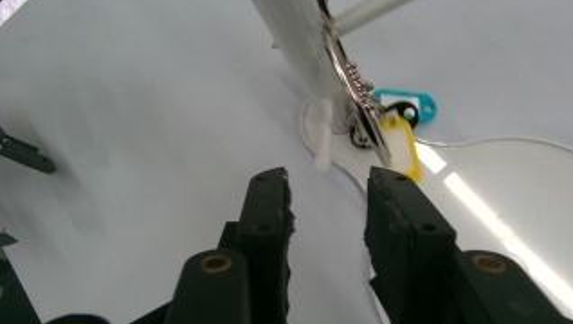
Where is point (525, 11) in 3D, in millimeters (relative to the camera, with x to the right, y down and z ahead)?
(162, -102, 265)

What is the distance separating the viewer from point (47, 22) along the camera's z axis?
37.6cm

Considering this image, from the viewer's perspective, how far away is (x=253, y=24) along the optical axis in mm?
319

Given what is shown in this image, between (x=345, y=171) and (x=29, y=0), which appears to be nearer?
(x=345, y=171)

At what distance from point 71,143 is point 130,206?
0.279 feet

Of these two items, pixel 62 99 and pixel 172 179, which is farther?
pixel 62 99

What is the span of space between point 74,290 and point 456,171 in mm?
315

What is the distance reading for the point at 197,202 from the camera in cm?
30.9

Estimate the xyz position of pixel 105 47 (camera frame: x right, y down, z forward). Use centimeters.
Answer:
(-16.0, -10.1, 35.4)

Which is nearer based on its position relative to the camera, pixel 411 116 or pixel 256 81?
pixel 411 116

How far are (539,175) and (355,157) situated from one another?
11.5 centimetres

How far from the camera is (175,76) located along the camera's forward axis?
0.33 metres

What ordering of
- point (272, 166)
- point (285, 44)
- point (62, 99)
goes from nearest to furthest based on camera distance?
point (285, 44), point (272, 166), point (62, 99)

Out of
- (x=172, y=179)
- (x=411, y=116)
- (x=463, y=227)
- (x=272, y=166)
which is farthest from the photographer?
(x=172, y=179)

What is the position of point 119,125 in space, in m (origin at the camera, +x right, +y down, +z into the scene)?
(-0.142, -0.031, 0.338)

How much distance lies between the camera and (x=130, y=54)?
346mm

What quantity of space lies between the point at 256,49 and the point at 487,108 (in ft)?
0.58

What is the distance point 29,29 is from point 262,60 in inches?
9.43

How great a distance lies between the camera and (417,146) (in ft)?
0.87

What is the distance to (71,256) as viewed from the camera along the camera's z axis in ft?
1.09

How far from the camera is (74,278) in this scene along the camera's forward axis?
0.33 m

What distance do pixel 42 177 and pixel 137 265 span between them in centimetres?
12.7

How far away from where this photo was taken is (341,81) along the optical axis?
0.626 ft
